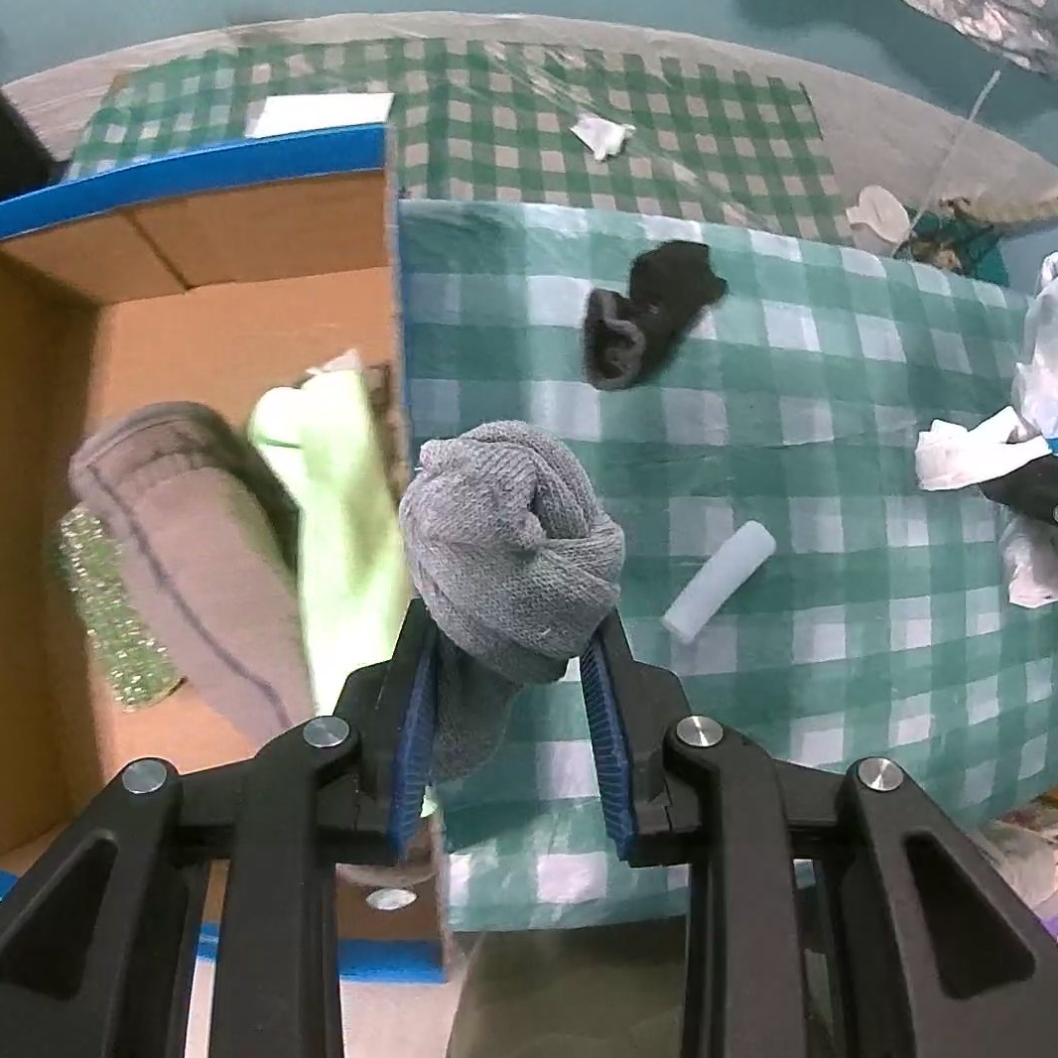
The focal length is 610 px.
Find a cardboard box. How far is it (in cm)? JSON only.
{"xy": [203, 275], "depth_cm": 28.6}
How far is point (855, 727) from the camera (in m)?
0.277
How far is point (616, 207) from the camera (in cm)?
71.5
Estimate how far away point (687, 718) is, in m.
0.080
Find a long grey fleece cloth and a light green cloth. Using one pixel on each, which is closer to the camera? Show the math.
Long grey fleece cloth: at (512, 549), depth ≈ 9.3 cm
Light green cloth: at (314, 432), depth ≈ 21.9 cm
Depths: 9.3 < 21.9
Answer: long grey fleece cloth
